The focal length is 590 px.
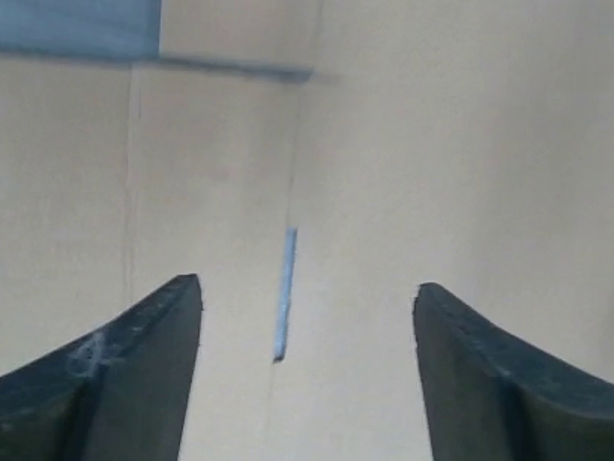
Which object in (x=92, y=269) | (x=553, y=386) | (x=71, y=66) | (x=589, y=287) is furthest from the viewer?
(x=589, y=287)

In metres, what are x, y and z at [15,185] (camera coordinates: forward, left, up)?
(0.218, 0.108, 0.017)

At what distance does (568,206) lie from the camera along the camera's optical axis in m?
0.27

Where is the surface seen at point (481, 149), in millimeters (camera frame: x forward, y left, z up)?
(254, -76, 35)

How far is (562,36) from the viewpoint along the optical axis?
24.8 cm

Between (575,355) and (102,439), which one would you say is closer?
(102,439)

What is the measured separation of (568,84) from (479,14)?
2.09 inches

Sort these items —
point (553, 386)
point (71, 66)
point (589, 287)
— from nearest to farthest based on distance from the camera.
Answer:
1. point (553, 386)
2. point (71, 66)
3. point (589, 287)

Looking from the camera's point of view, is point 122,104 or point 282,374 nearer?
point 122,104

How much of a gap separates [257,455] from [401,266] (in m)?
0.11

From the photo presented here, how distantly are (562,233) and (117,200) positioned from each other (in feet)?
0.65

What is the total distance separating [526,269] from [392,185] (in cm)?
8.1

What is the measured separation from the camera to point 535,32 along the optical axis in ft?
0.80

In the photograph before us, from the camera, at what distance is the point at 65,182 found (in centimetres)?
22.1

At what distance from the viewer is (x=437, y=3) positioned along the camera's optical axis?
23.3 centimetres

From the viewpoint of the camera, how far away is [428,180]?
0.830ft

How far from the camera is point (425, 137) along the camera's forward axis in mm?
247

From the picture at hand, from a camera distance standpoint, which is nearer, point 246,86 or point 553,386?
point 553,386

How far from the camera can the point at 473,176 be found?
0.843 ft

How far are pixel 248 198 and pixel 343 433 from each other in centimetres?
12.2

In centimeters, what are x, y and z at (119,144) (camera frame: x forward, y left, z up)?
(22.2, 7.1, 3.2)

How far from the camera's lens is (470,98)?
0.810 feet

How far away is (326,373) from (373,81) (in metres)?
0.13
